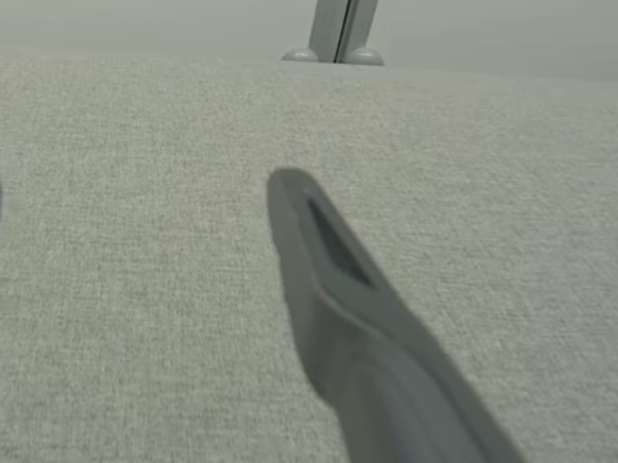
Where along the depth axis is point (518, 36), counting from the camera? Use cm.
76.5 centimeters
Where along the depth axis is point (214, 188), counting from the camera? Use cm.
29.5 centimeters
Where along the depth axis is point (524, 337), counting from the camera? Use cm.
26.0 centimeters
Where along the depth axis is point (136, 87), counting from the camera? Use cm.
36.2 centimeters
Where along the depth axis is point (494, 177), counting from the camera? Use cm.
33.6 centimeters
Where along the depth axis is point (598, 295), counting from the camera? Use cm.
28.5 centimeters
